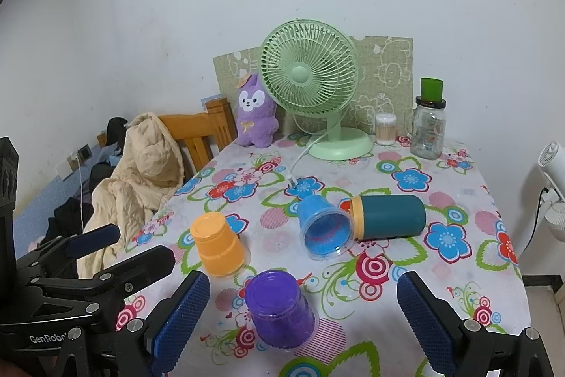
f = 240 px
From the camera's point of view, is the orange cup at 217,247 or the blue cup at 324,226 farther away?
blue cup
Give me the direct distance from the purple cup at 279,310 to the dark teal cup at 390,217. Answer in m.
0.201
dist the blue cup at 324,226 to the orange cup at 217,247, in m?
0.158
